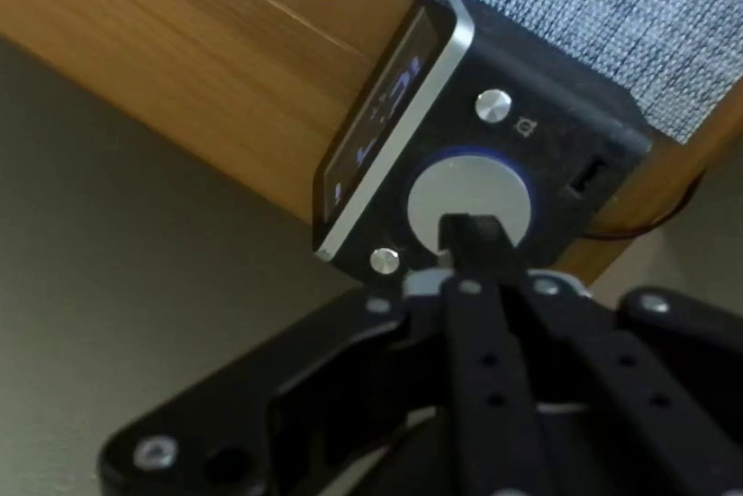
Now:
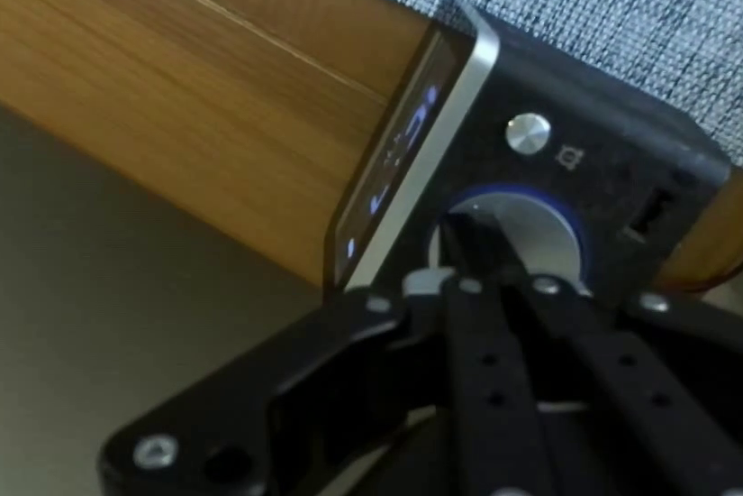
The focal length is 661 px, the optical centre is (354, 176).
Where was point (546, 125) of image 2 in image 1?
[508, 100]
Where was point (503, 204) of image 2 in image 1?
[472, 164]
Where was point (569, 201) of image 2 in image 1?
[523, 163]
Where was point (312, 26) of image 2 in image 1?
out of view
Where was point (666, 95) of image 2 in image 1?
[614, 72]
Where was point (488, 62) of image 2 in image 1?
[464, 44]
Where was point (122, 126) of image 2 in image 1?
[130, 71]
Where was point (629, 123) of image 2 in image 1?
[576, 101]
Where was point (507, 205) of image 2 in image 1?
[475, 164]
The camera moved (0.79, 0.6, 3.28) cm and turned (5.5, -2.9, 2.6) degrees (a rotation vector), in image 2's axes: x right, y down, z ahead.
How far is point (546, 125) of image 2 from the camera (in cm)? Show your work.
Same point in image 1: (508, 100)
Lens distortion: small
With the camera's turn undone = (508, 100) rotated by (-5.5, 2.9, -2.6) degrees = (540, 156)
Shift in y = 156 - 125 = 31 px
Pixels from centre = 156 - 176 = -20 px
Depth = (focal length * move down - pixels from centre * move ahead) / shift = (661 * 0.6 - (-20) * 3.28) / 31 = (396.6 - (-65.6)) / 31 = 462.2 / 31 = 14.9 cm
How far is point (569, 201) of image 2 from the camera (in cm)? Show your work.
Same point in image 1: (523, 163)
Lens distortion: small
With the camera's turn undone = (523, 163) rotated by (-5.5, 2.9, -2.6) degrees = (560, 218)
Shift in y = 218 - 201 = 17 px
Pixels from centre = 218 - 176 = 42 px
Depth = (focal length * move down - pixels from centre * move ahead) / shift = (661 * 0.6 - 42 * 3.28) / 17 = (396.6 - 137.76) / 17 = 258.84 / 17 = 15.2 cm
